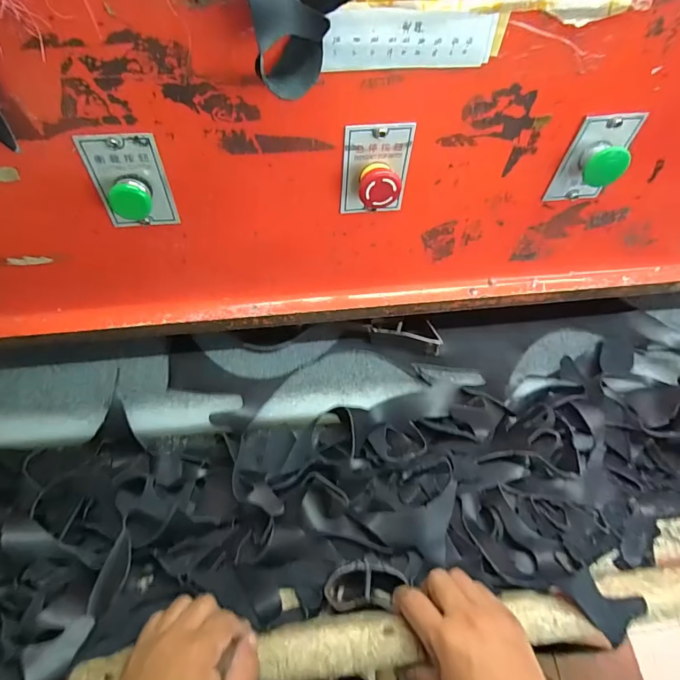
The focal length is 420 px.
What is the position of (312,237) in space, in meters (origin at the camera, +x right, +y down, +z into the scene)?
(-0.030, -0.109, 0.432)

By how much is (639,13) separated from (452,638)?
47.9cm

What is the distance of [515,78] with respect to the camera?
32.4cm

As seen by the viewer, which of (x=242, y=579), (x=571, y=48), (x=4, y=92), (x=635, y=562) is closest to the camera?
(x=4, y=92)

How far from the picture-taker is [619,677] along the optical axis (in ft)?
3.684

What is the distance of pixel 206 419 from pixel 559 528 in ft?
1.288

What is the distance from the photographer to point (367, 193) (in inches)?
14.39

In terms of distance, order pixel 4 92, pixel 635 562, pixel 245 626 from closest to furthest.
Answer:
pixel 4 92, pixel 245 626, pixel 635 562

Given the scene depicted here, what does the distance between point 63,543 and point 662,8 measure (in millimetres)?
670

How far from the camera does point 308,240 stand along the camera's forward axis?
0.436m

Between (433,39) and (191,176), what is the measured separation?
8.67 inches

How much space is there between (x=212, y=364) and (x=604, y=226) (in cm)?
49.0

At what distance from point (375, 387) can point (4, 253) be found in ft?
1.386

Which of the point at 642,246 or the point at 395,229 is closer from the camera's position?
the point at 395,229

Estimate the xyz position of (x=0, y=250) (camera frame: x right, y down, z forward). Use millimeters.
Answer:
(-337, -90, 399)

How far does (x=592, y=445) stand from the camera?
494 millimetres

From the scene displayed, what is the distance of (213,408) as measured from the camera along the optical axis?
493 millimetres

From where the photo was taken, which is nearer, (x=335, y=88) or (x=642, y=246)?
(x=335, y=88)

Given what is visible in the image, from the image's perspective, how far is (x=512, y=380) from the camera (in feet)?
1.769

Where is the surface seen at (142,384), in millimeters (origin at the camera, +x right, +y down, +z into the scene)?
(-242, 51, 507)

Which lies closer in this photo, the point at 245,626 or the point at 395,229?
the point at 245,626

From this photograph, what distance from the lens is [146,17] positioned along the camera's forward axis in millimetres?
253

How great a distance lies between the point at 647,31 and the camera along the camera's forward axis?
309 mm
